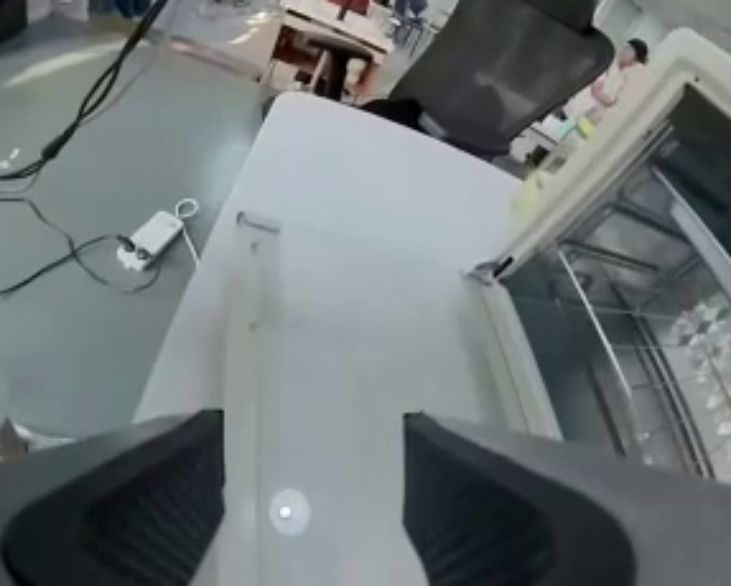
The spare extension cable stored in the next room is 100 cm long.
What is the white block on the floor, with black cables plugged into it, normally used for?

It is normally used to supply electrical power to devices plugged into it.

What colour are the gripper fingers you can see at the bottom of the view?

The gripper fingers are black or dark grey.

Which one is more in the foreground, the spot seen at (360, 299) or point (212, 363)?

Point (212, 363)

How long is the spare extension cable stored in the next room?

100 cm

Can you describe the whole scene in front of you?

A white tabletop lies ahead of your two gripper fingers, with an open appliance containing metal racks on the right. A dark office chair stands beyond the table, and a person is in the background. On the left, black cables run to a white power strip on the greenish-grey floor.

